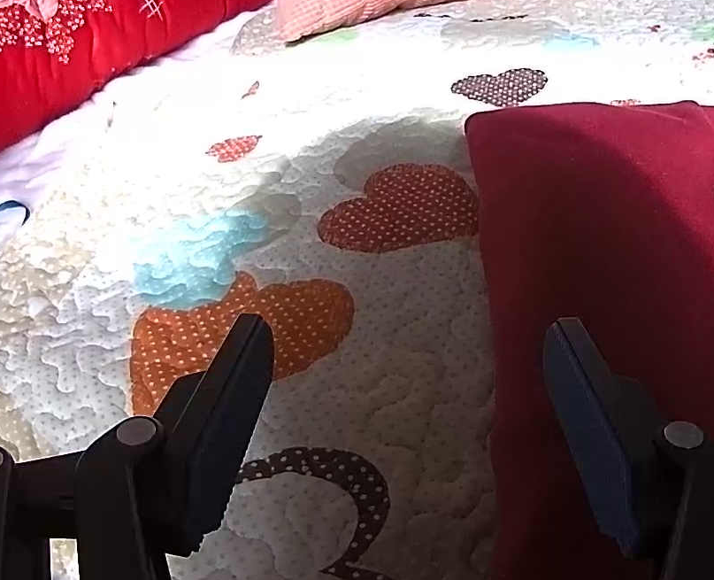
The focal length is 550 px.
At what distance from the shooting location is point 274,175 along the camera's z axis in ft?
1.183

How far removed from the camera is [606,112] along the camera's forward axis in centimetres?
23.6

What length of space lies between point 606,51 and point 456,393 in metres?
0.371

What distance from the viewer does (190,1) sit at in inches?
23.50

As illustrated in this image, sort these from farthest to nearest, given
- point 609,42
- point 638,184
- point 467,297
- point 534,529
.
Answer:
point 609,42
point 467,297
point 638,184
point 534,529

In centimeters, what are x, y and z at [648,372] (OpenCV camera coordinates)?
(8.2, 2.6, 14.0)

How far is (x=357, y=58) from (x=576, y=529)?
1.518ft

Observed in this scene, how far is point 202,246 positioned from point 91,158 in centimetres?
18.7

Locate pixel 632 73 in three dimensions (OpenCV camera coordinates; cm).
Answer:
(22.5, -17.1, 38.0)

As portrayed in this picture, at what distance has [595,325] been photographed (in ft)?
0.510

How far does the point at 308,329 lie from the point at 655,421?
0.185 m

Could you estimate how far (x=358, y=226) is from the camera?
0.994ft

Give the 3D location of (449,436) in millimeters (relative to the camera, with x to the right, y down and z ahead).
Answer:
(33, 56, 198)

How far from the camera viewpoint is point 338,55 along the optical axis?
49.7 cm

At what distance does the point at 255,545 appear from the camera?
0.591 ft

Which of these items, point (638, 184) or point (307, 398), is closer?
point (638, 184)

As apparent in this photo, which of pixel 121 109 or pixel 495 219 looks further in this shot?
pixel 121 109

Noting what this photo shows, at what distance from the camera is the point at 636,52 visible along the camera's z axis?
0.407 metres

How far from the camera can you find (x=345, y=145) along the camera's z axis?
1.230ft

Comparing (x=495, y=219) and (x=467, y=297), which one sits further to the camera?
(x=467, y=297)

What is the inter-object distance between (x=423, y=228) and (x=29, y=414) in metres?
0.228

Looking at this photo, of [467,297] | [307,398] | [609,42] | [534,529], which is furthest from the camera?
[609,42]

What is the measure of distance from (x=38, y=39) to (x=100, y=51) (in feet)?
0.269
